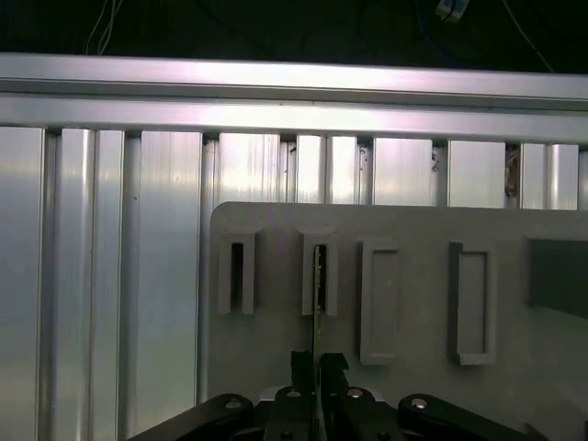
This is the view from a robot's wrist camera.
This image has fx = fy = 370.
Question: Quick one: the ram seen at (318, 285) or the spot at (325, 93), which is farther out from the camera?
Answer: spot at (325, 93)

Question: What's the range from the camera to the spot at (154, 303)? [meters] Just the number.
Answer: 0.185

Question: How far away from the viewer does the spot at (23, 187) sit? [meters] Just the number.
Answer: 0.183

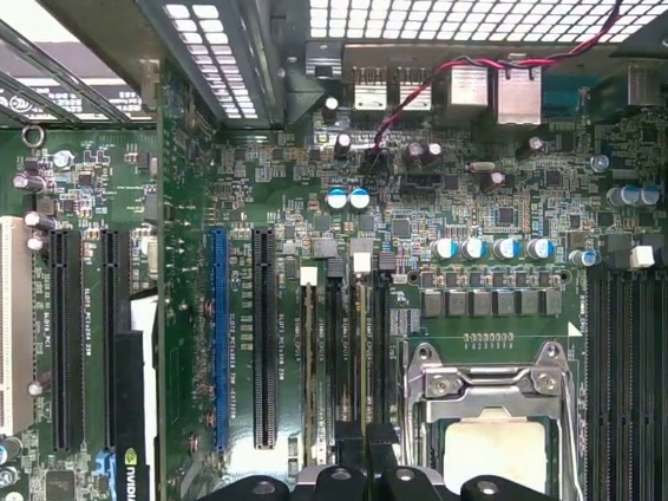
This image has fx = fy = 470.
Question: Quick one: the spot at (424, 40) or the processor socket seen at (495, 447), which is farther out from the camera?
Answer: processor socket seen at (495, 447)

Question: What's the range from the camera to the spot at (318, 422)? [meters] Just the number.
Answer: 0.192

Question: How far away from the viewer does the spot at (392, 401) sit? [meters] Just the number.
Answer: 0.198

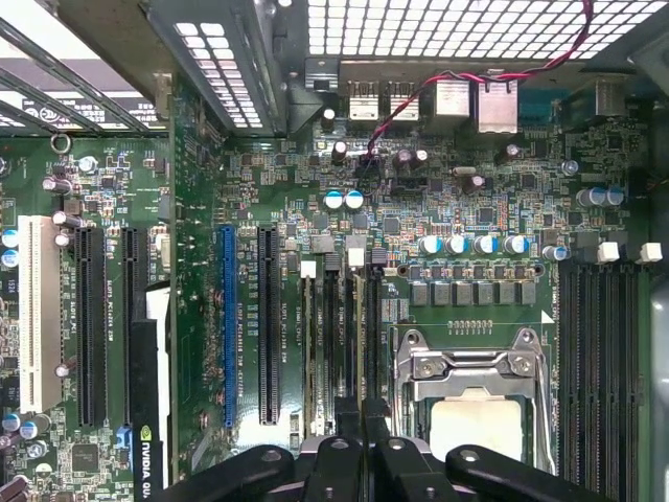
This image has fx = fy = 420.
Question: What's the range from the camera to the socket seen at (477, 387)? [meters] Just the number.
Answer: 0.193

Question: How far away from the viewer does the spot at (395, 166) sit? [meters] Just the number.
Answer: 0.194

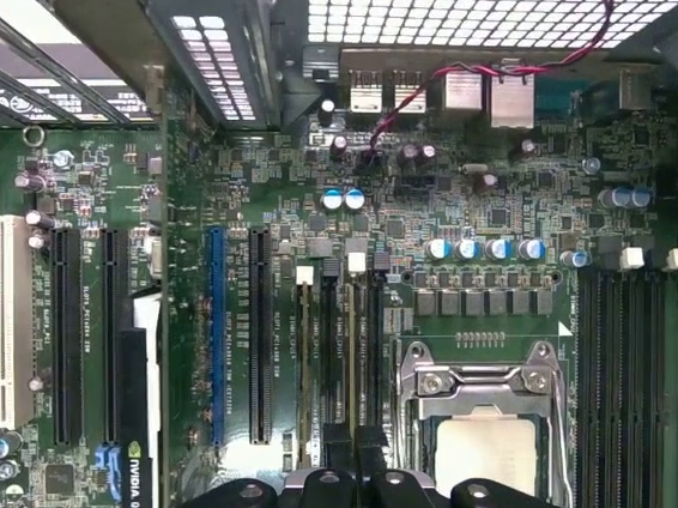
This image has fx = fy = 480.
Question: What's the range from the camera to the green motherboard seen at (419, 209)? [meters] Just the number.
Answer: 0.208

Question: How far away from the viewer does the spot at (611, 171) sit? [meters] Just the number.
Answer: 0.215

